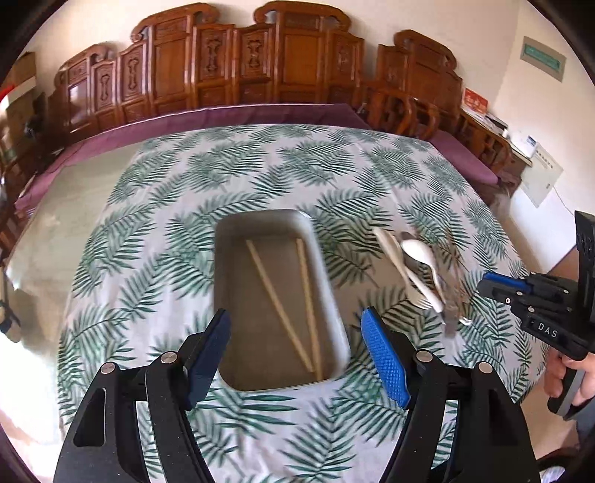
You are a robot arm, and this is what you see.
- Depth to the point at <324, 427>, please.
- approximately 190 mm
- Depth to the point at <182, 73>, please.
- approximately 814 mm
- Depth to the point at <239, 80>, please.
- approximately 920 mm
